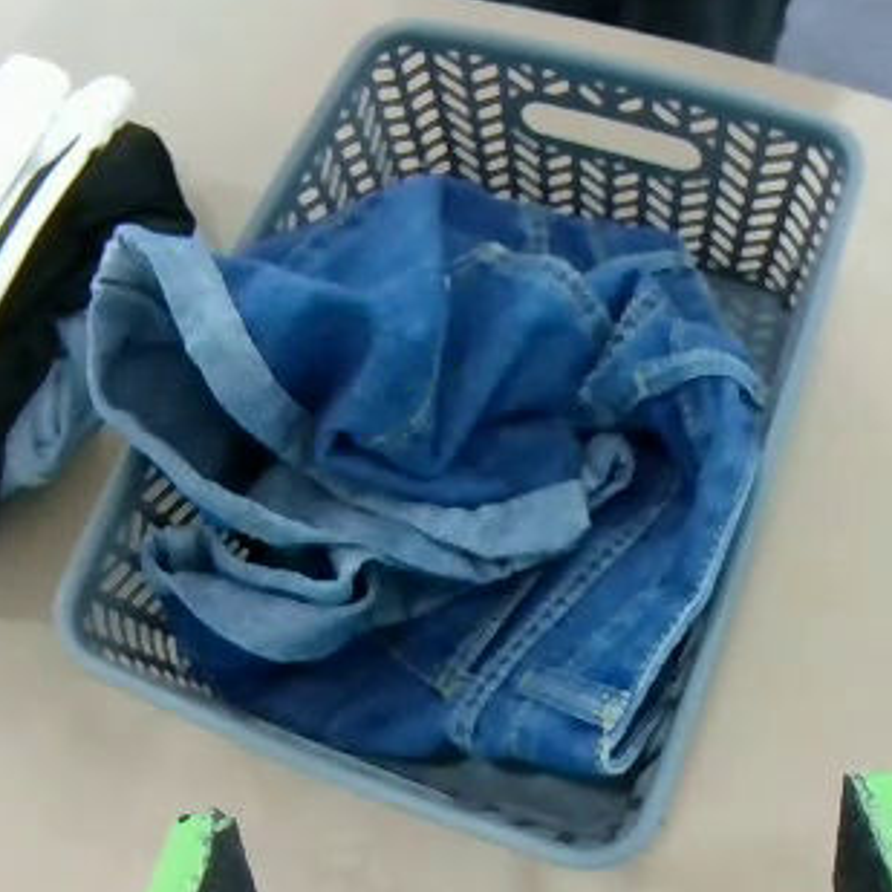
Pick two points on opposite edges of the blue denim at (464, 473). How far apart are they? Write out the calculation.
Physical size ~ 20.6 cm
Edges: (134, 445), (747, 497)
Size in the image = sqrt((747 - 134)**2 + (497 - 445)**2) = 615 px
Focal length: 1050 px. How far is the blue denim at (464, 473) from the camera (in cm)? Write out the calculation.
Distance from the camera = focal length * physical size / size in the image = 1050 * 20.6 / 615 = 35.2 cm
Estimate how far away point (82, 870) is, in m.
0.434
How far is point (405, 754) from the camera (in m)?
0.417
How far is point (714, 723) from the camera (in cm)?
45.0
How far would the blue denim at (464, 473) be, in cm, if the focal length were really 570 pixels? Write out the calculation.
Distance from the camera = focal length * physical size / size in the image = 570 * 20.6 / 615 = 19.1 cm
